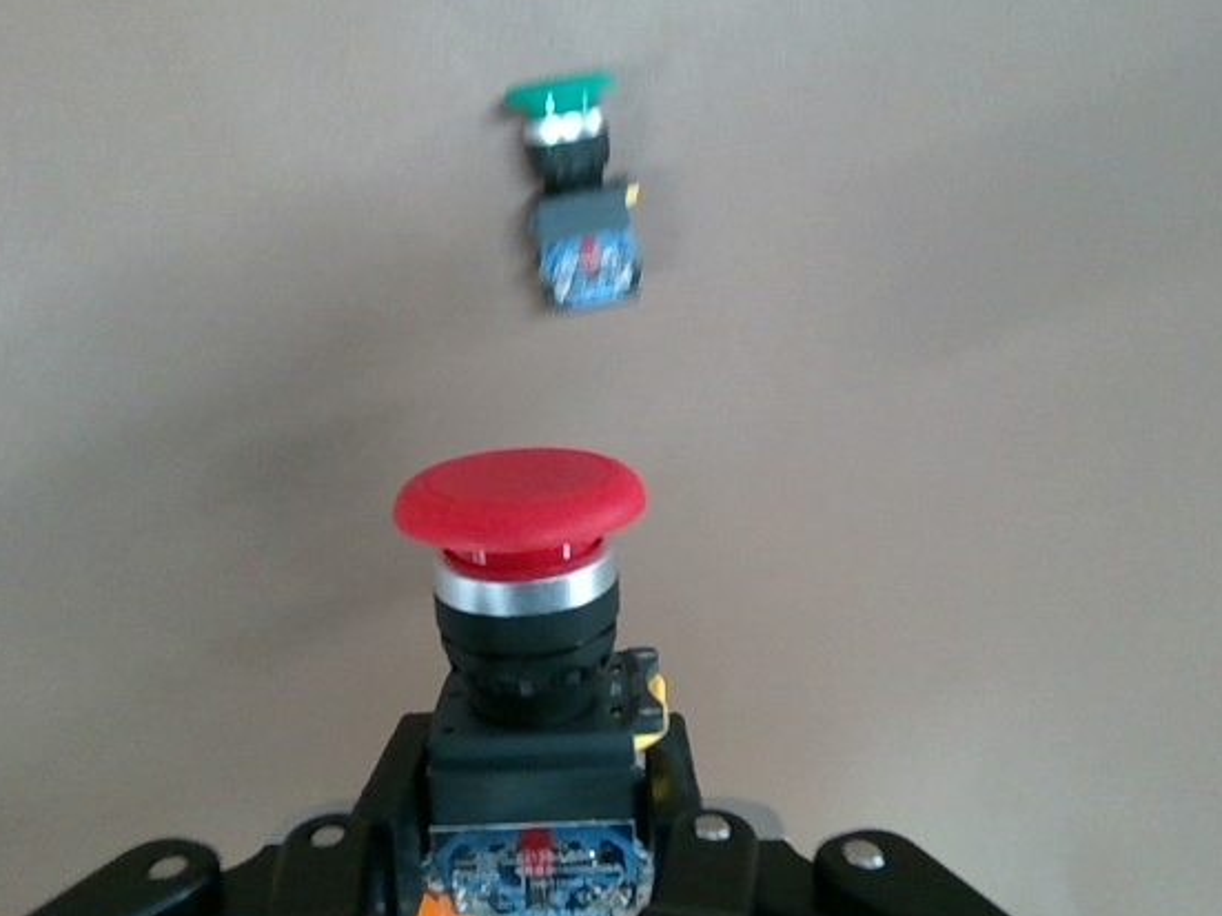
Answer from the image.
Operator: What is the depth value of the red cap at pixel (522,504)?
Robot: Roughly 129 millimetres.
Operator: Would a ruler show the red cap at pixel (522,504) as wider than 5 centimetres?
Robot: No.
